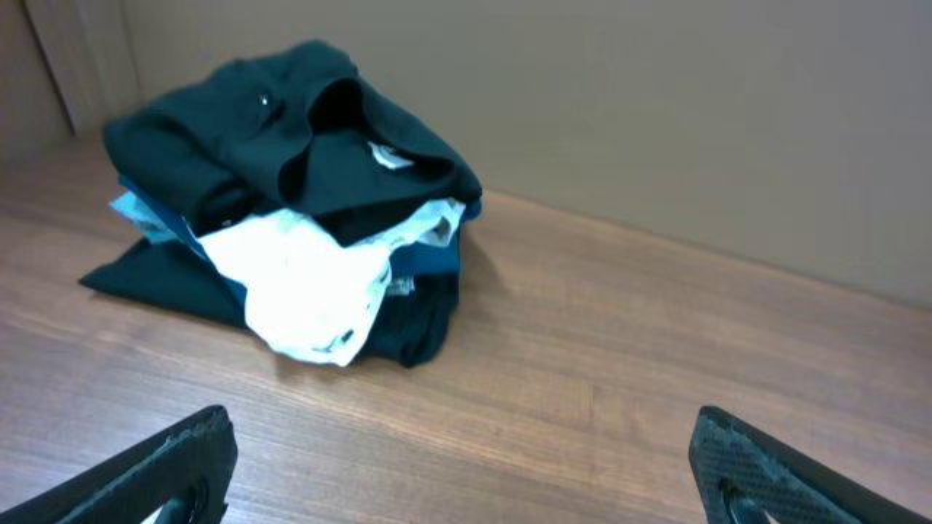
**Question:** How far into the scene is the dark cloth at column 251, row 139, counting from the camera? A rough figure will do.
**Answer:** around 349 millimeters

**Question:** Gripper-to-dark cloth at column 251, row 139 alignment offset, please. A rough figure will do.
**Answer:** left by 160 millimeters and up by 1 millimeter

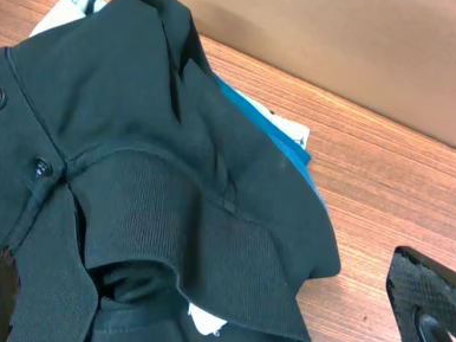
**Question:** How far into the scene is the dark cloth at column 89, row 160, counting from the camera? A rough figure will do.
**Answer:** around 202 millimeters

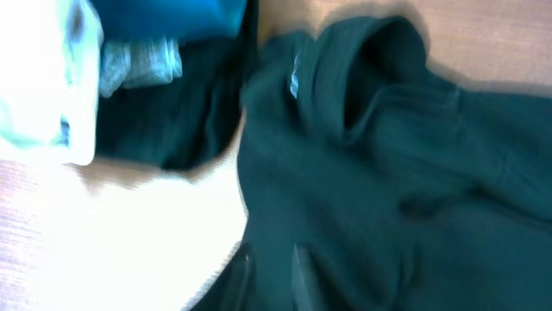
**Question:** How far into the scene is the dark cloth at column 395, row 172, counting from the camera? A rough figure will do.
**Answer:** around 201 millimeters

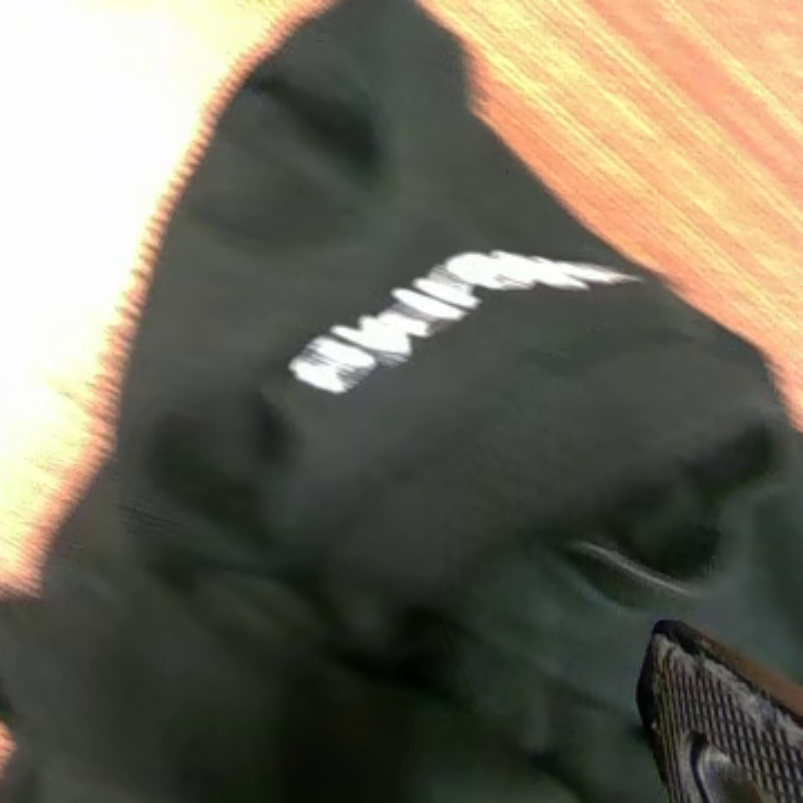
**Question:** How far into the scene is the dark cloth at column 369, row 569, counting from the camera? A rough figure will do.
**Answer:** around 173 millimeters

